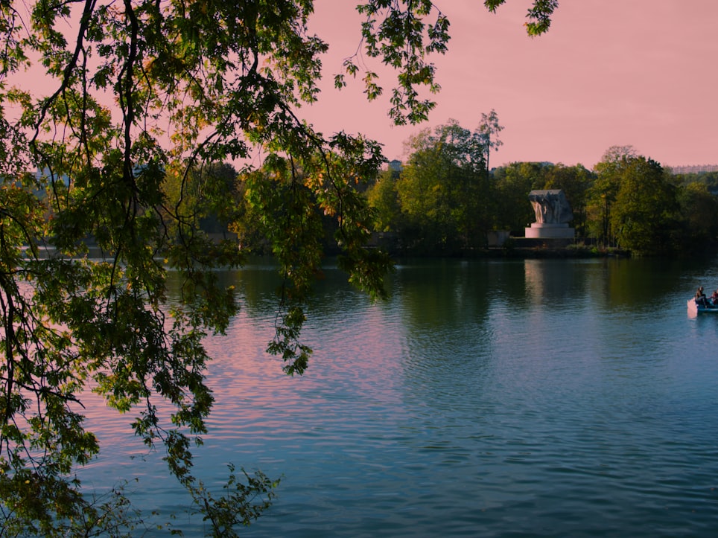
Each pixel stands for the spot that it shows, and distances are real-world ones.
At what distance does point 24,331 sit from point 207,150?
258 centimetres

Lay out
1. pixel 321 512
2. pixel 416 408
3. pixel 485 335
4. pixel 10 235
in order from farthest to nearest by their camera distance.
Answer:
1. pixel 485 335
2. pixel 416 408
3. pixel 321 512
4. pixel 10 235

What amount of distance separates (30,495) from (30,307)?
2.31m

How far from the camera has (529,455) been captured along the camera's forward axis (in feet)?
36.0

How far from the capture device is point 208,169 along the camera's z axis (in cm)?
688

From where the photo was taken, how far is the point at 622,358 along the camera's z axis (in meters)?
18.9

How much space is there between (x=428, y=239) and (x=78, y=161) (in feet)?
219

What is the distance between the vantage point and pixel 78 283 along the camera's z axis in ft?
21.4

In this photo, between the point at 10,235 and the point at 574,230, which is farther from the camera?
the point at 574,230

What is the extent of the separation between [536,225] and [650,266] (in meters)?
21.5

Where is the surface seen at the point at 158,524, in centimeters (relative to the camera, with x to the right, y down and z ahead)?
(-240, 307, 842)

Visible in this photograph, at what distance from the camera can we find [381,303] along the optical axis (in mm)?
31834

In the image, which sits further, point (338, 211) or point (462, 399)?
point (462, 399)

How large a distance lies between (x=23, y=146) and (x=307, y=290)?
313 cm

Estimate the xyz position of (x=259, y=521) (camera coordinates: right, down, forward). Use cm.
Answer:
(-122, 310, 861)

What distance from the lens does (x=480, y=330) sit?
24.4 metres

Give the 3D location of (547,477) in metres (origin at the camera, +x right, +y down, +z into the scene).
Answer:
(2.68, 2.98, 9.97)

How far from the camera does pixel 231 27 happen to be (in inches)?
242

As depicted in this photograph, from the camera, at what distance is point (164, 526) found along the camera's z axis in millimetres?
8411

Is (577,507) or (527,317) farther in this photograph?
(527,317)

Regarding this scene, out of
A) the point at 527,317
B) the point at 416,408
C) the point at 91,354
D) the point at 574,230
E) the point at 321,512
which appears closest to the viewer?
the point at 91,354

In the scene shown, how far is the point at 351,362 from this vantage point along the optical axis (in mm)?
18848

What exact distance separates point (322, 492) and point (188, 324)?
380 centimetres
